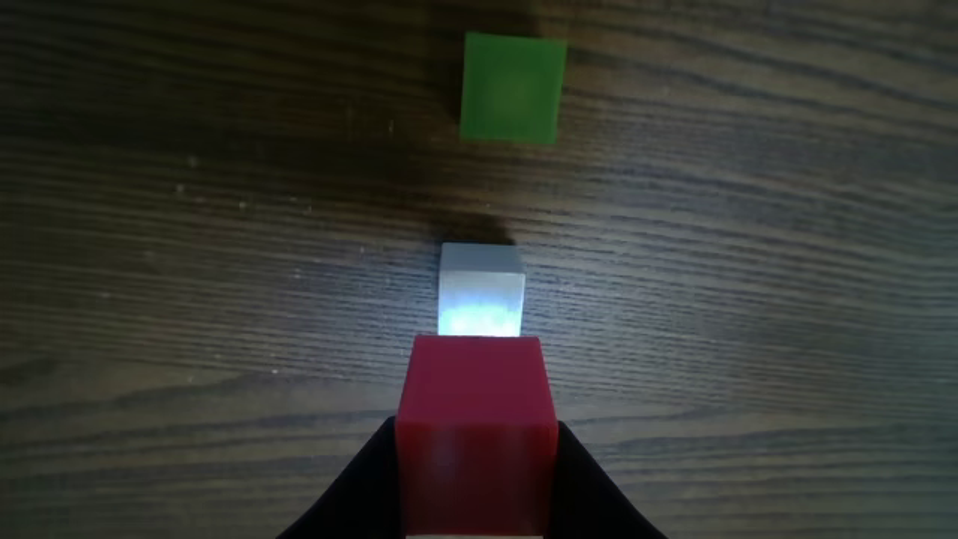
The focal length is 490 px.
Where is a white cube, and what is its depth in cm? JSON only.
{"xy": [482, 289], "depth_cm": 14.4}
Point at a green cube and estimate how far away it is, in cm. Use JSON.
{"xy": [514, 87], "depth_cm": 12.4}
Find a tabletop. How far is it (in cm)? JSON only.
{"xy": [178, 225], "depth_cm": 16.5}
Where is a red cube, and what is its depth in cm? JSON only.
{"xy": [478, 427], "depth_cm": 7.8}
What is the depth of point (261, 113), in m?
0.15
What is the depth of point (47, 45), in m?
0.14
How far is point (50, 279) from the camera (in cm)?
17.0
